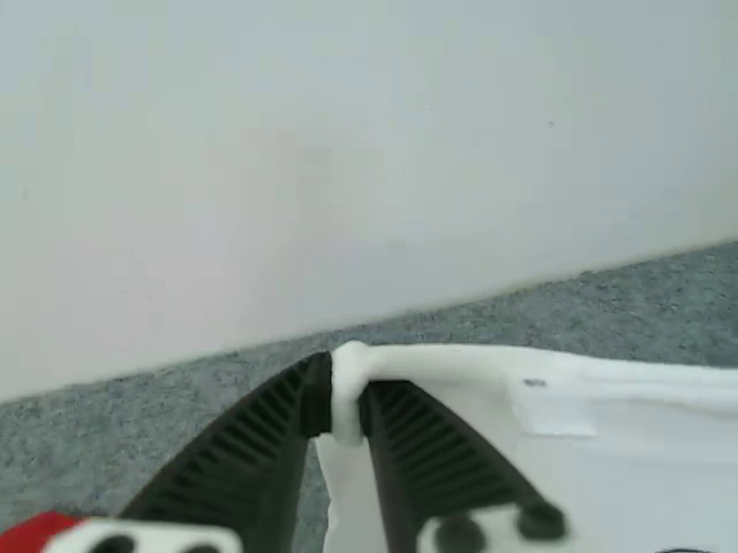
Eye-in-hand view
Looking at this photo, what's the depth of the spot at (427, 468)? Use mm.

93 mm

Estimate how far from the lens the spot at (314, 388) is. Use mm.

118 mm

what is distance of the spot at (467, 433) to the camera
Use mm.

99 mm

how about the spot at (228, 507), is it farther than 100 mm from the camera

no

